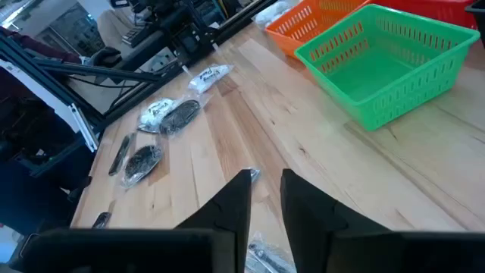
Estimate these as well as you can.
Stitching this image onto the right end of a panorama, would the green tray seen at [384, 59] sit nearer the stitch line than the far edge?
No.
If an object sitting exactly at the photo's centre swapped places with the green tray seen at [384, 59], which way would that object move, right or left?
Right.
